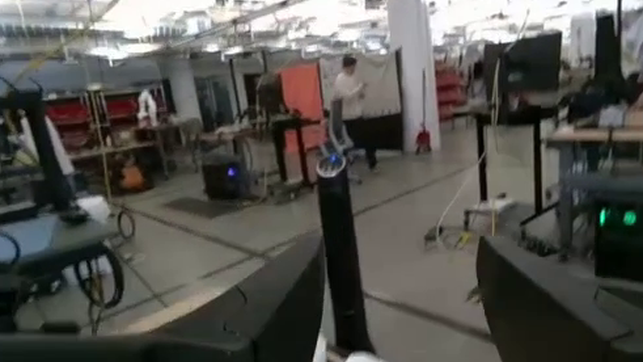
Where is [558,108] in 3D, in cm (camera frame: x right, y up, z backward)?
(175.3, 53.9, -297.1)

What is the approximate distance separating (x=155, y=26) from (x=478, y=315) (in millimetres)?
5071

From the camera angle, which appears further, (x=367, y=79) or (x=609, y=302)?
(x=367, y=79)

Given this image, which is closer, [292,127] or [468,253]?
[468,253]

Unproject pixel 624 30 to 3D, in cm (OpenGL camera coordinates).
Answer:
(251.4, 125.1, -326.8)

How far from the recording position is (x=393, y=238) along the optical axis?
137.60 inches

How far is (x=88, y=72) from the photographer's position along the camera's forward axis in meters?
5.398

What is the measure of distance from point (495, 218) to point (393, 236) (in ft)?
2.772

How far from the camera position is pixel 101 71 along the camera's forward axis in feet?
17.826

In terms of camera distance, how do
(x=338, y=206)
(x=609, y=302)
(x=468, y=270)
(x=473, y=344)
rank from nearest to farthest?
1. (x=609, y=302)
2. (x=338, y=206)
3. (x=473, y=344)
4. (x=468, y=270)

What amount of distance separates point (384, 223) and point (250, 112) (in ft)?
8.749

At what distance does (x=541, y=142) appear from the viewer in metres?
3.192

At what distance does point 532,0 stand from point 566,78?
2.055m

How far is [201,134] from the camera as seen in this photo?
573.6cm

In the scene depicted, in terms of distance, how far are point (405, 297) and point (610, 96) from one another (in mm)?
1926

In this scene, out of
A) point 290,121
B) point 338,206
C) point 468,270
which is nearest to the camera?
point 338,206

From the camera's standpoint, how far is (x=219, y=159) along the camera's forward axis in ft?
18.125

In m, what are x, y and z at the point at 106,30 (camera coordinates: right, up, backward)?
(-2.568, 1.807, -5.359)

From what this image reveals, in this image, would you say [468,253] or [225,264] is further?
[225,264]

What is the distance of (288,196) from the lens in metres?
5.307

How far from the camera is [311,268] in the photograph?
8.8 centimetres

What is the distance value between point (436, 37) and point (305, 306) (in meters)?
5.871

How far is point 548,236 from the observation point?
2.953 m
